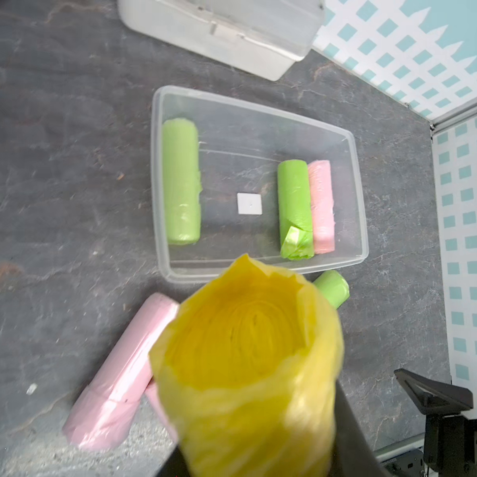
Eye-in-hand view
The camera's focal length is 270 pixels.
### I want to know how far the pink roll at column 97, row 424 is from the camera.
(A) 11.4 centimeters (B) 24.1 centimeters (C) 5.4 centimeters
(B)

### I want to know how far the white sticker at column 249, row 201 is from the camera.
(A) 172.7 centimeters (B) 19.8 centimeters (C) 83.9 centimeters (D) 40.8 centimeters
(D)

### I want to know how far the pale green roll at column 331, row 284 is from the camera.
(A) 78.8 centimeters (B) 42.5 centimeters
(B)

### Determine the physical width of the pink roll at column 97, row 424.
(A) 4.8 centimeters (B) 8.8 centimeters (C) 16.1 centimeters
(A)

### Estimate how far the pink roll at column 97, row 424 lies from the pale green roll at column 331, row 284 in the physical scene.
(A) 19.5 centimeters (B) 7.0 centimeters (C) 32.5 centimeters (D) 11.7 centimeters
(C)

